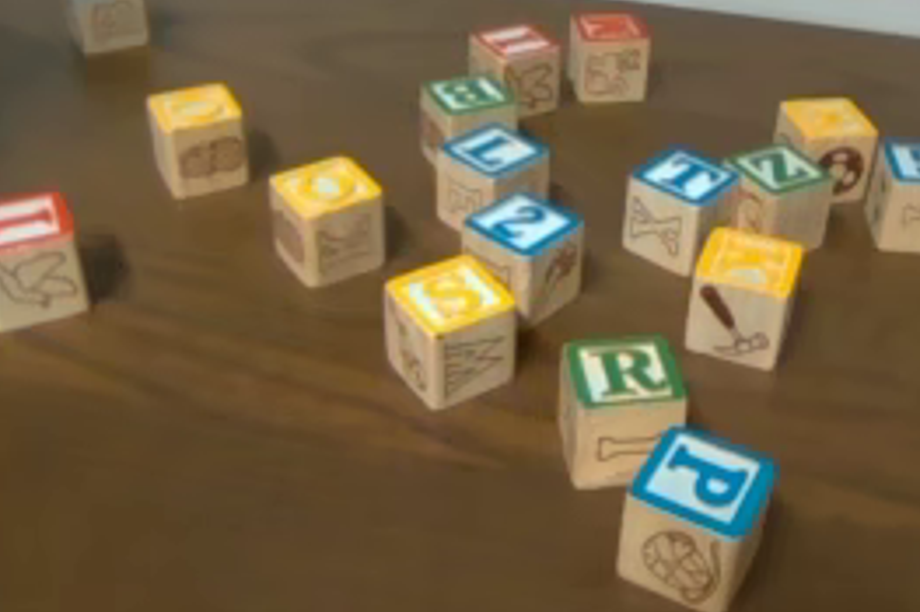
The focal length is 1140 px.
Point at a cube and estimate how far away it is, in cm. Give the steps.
Location: (697, 491)
Edge pixels: (663, 597), (723, 440)
Apparent size = √((723 - 663)² + (597 - 440)²) = 168 px
Physical size ≈ 4.2 cm
Distance from the camera = focal length × physical size / apparent size = 1140 × 4.2 / 168 = 28.5 cm
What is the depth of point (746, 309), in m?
0.35
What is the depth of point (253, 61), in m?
0.53
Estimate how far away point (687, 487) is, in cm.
27.9
